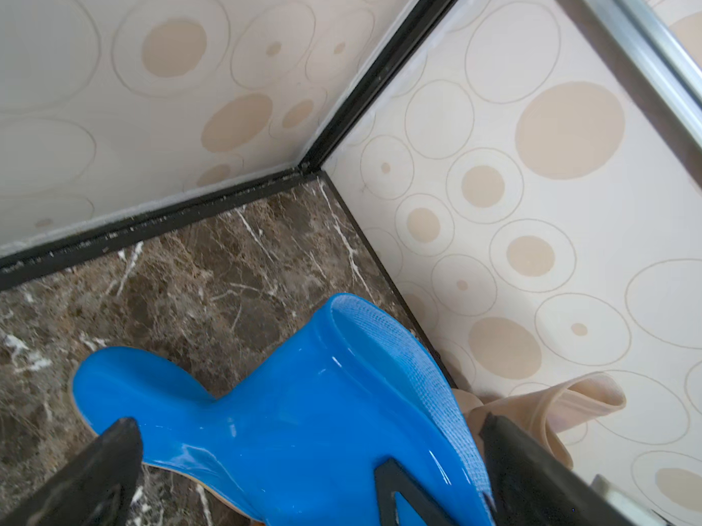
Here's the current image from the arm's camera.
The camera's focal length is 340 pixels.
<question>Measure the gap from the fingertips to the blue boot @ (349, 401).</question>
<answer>11 cm.</answer>
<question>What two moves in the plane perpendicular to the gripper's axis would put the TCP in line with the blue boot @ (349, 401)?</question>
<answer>2 cm right and 8 cm down.</answer>
